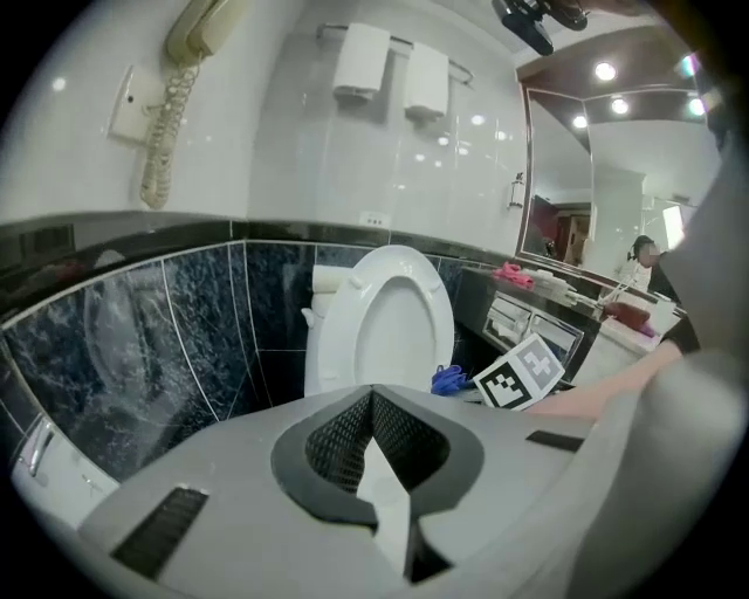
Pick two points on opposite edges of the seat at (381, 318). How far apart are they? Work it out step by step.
Actual size ≈ 39.0 cm
Opposite edges: (307, 322), (452, 315)
Apparent size = √((452 − 307)² + (322 − 315)²) = 145 px
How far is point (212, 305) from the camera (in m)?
0.314
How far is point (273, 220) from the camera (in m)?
0.471
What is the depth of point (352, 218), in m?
0.528
